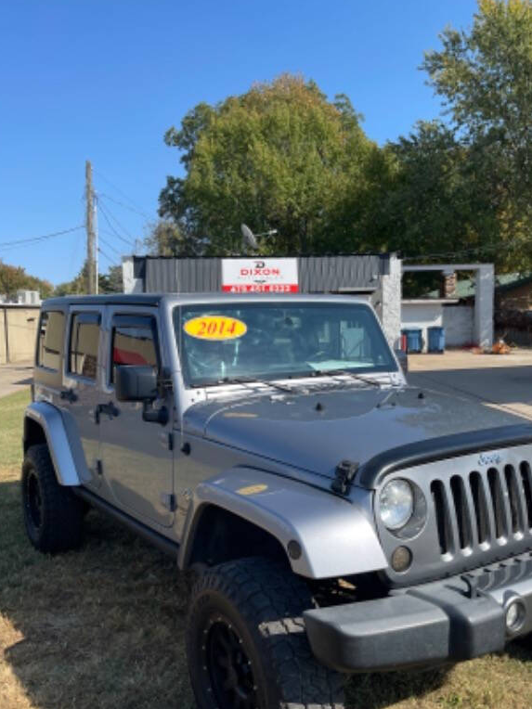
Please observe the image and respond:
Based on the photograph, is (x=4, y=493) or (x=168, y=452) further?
(x=4, y=493)

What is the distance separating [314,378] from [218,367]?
1.74 feet

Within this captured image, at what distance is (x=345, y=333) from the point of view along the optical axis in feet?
13.5

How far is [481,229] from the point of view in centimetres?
3627

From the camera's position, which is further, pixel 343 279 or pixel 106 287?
pixel 106 287

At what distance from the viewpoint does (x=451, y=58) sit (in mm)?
36364

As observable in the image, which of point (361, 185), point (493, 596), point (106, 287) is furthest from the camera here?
point (106, 287)

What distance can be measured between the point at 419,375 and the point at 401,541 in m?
16.0

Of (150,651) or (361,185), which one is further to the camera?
(361,185)

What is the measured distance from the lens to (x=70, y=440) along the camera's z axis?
4763mm

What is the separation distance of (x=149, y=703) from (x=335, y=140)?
42960 mm

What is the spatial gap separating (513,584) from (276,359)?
179 cm

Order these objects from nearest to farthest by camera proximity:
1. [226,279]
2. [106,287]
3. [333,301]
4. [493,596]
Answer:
1. [493,596]
2. [333,301]
3. [226,279]
4. [106,287]

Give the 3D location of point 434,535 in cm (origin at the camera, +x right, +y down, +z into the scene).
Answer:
(60, 65, 249)

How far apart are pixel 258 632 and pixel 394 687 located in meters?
1.18

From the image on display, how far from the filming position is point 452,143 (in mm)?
37176

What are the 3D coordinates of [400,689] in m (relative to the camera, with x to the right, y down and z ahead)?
(0.62, 1.54, 3.20)

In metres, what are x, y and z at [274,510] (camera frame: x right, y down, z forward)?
(0.03, 0.54, 2.43)

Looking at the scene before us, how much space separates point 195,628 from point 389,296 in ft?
77.8

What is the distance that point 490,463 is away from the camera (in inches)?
105

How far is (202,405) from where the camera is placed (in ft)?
11.3

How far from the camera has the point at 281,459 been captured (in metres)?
2.76

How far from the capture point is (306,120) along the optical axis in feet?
140
